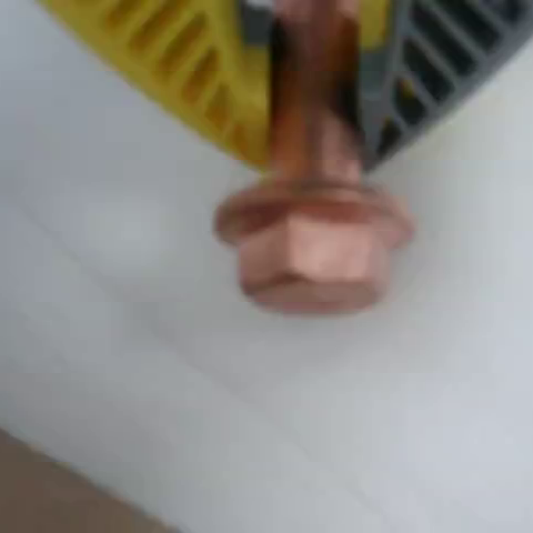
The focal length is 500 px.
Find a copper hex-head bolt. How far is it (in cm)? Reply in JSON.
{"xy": [315, 233], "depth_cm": 8.5}
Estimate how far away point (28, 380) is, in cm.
11.3
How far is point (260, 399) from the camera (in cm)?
12.2
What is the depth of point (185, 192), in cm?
11.3
